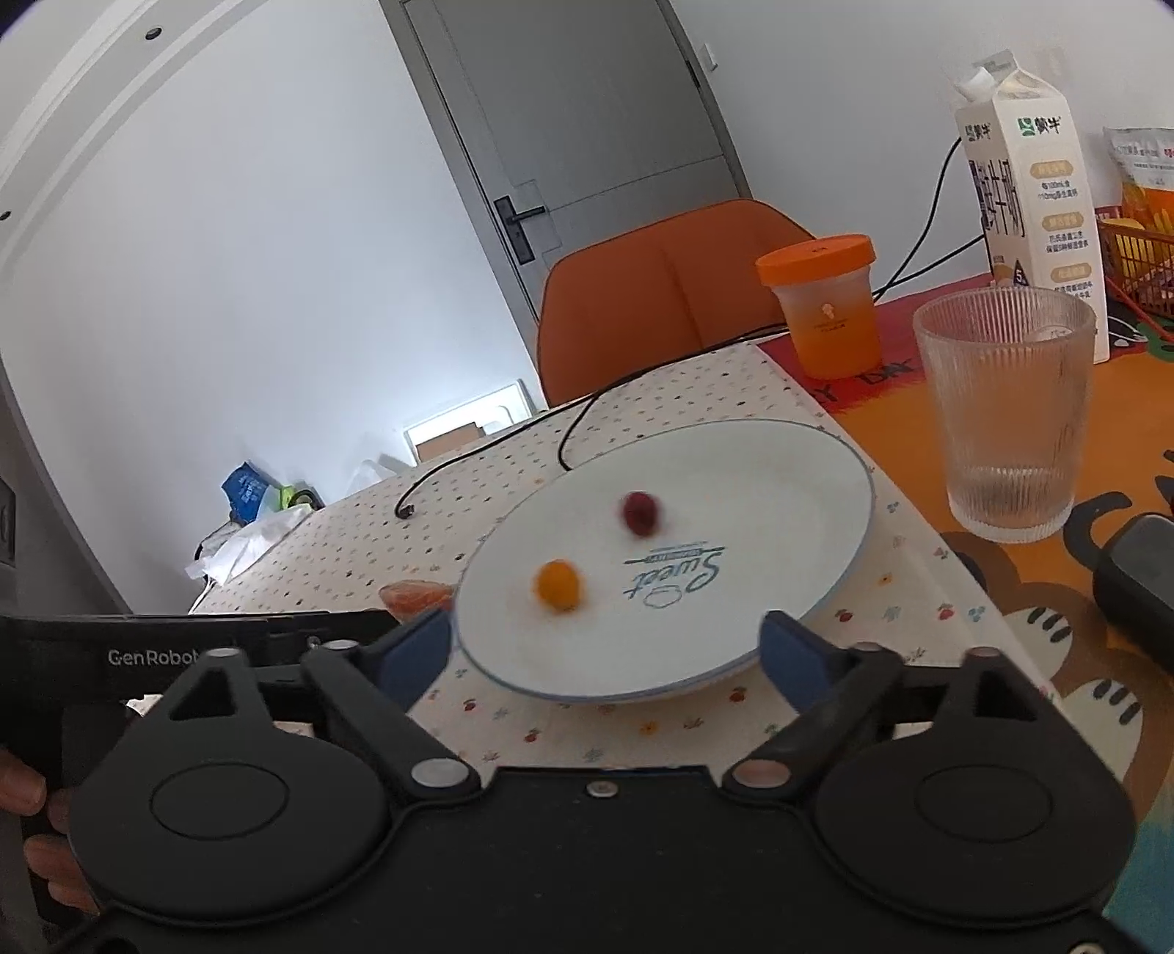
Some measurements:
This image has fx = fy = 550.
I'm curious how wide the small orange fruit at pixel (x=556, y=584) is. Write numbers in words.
Twenty-four millimetres
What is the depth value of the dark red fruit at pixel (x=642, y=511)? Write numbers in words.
Three hundred six millimetres
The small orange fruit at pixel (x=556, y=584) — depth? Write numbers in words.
Two hundred seventy-three millimetres
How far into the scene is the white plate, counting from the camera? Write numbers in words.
Two hundred eighty-two millimetres
